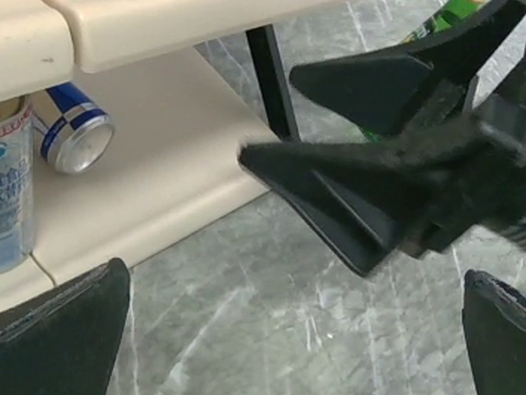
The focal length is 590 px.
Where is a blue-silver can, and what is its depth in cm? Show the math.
Position in the image: (72, 128)
Edge pixels: (41, 151), (91, 101)
Span in pixels = √((91 - 41)² + (151 - 101)²) = 71 px
True span ≈ 4.8 cm
Distance from the camera = focal length · true span / span in pixels = 590 · 4.8 / 71 = 39.9 cm
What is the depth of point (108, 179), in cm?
42.6
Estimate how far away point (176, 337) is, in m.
0.402
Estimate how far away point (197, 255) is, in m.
0.448
